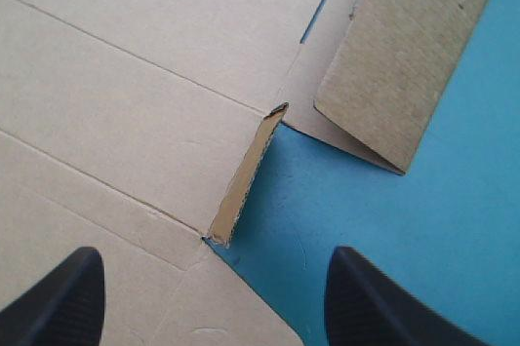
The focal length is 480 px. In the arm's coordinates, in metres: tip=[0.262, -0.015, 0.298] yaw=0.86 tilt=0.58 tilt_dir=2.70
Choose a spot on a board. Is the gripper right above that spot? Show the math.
Board: pixel (91, 90)
Where the gripper would land: (260, 262)
Gap right in the picture ≈ -0.129 m
Gap up in the picture ≈ 0.129 m
Picture right, in the arm's axes = (cos(yaw), sin(yaw)) = (cos(0.86), sin(0.86)) = (0.652, 0.758)
Picture up, in the arm's axes = (-sin(yaw), cos(yaw)) = (-0.758, 0.652)
Move = gap right * picture right + gap up * picture up = -0.129 * (0.652, 0.758) + 0.129 * (-0.758, 0.652) = (-0.182, -0.014) m
Goal = tip + move = (0.262, -0.015) + (-0.182, -0.014) = (0.080, -0.029) m
Length of the move = sqrt((-0.182)^2 + (-0.014)^2) = 0.183 m
Lined up (within 0.02 m)? 0.183 >= 0.02, so no
